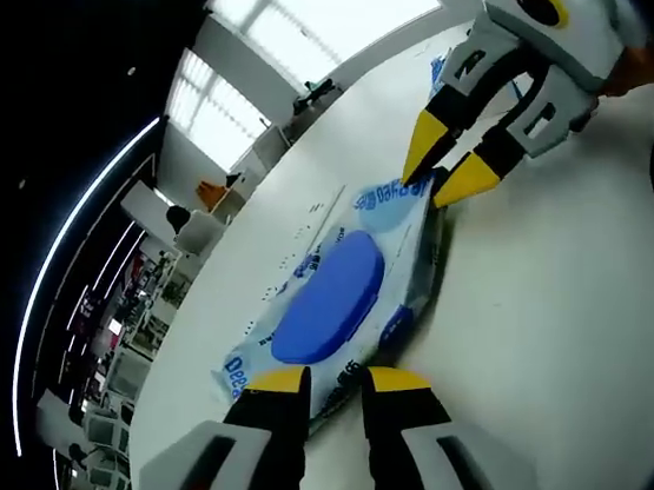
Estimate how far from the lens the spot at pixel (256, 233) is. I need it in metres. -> 0.486
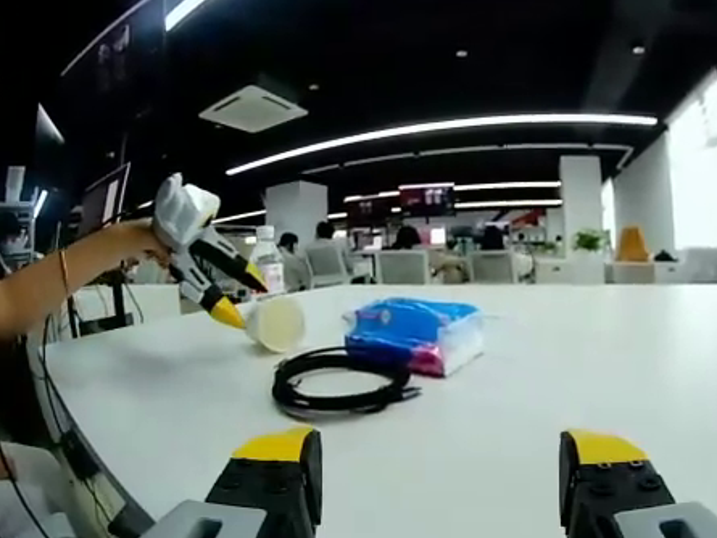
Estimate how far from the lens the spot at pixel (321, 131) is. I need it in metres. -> 4.201
